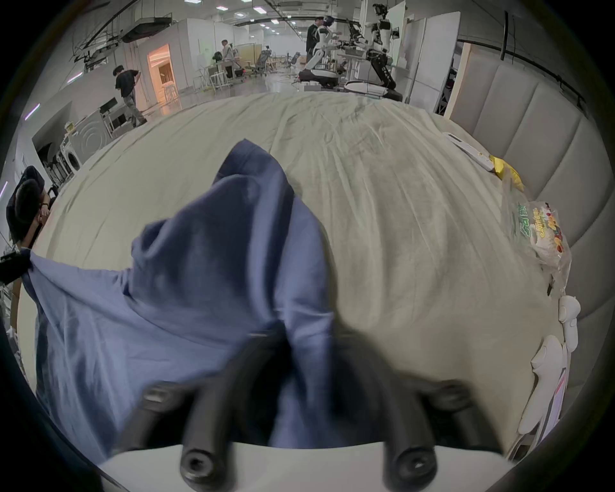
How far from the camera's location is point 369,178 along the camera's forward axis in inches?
7.27

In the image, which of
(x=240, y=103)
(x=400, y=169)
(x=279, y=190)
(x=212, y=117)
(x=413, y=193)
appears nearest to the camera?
(x=279, y=190)

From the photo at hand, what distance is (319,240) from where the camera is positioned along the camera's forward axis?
5.13 inches

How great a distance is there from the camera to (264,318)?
104mm

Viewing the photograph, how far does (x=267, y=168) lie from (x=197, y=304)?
0.136 meters

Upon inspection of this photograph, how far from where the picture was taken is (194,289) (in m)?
0.110

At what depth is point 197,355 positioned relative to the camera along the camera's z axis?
0.088 m

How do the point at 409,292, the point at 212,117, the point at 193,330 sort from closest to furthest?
the point at 193,330 → the point at 409,292 → the point at 212,117

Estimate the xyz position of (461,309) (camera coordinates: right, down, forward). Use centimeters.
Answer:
(12.6, 5.2, 10.8)

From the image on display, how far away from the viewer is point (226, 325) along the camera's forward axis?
100 mm

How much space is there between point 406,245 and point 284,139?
0.693 feet

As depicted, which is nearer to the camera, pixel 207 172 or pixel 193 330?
pixel 193 330

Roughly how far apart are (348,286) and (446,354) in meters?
0.095

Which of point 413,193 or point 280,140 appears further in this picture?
point 280,140

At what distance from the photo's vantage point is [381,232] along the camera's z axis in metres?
0.145

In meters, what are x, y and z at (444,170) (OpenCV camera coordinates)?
(0.208, -0.115, 0.210)

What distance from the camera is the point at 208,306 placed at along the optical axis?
0.348ft

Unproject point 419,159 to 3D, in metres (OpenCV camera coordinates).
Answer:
(0.168, -0.131, 0.220)

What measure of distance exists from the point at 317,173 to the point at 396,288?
0.451ft

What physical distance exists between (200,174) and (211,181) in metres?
0.030

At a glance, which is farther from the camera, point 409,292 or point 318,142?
point 318,142

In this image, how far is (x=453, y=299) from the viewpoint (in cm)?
11.3

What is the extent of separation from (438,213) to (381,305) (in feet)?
0.415
